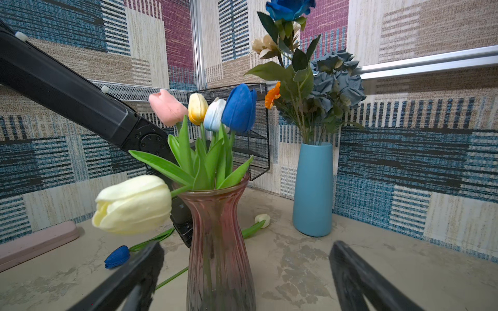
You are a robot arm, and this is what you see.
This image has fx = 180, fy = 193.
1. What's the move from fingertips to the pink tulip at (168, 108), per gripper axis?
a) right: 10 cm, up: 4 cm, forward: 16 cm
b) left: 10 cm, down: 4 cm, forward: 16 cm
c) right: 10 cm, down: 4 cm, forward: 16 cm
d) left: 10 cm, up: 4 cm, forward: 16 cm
d)
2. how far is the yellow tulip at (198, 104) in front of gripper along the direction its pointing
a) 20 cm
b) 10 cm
a)
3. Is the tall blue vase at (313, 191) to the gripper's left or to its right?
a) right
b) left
a)
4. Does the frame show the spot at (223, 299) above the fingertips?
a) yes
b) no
b)
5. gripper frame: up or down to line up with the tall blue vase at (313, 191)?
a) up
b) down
b)
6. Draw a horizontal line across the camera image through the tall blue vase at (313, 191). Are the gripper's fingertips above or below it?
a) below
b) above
a)
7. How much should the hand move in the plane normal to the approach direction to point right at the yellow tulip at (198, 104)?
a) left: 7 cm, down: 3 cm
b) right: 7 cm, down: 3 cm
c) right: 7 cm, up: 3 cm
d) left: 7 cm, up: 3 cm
d)
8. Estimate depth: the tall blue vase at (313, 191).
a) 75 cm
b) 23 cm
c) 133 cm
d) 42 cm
d)
